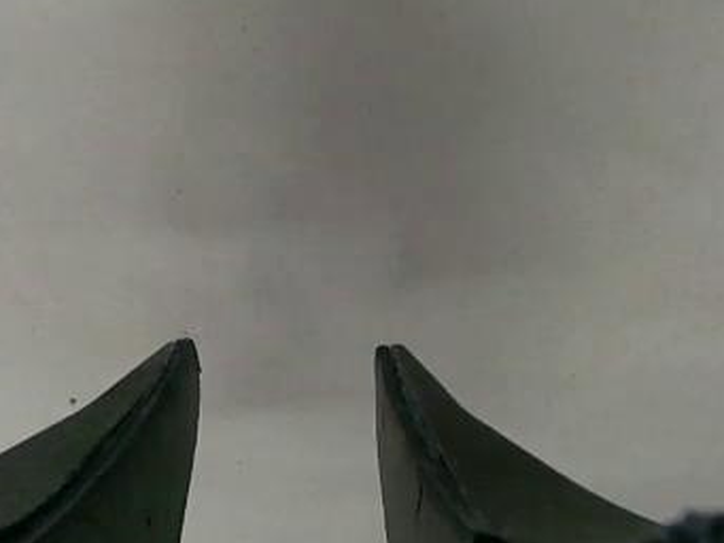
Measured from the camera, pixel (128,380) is 11.9 cm away.
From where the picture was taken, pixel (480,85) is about 14.4 cm away.
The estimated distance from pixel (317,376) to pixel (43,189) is 7.1 cm.
